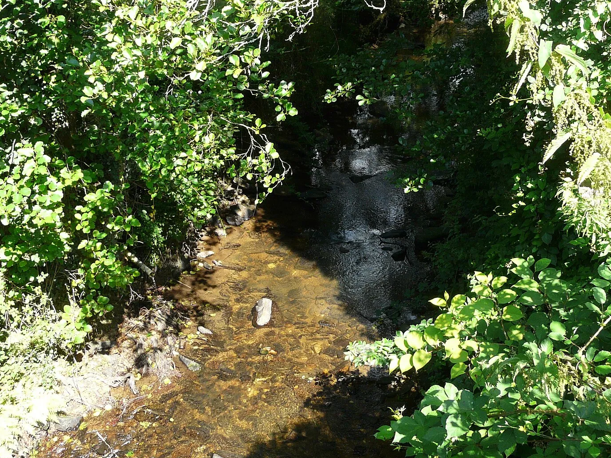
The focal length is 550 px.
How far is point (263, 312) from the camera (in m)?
6.67
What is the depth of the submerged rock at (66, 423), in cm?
518.4
